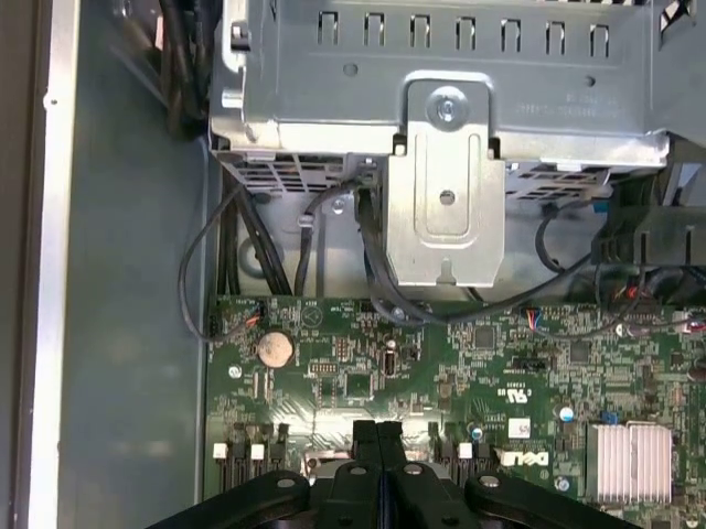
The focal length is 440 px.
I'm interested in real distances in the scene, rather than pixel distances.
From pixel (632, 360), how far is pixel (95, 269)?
A straight line from pixel (632, 360) to pixel (95, 269) would be 285 millimeters long.
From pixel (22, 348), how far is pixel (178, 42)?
A straight line from pixel (22, 348) to pixel (178, 42) would be 108 millimeters long.
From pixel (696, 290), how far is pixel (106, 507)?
A straight line from pixel (696, 290) to pixel (106, 507) would be 318 millimeters long.
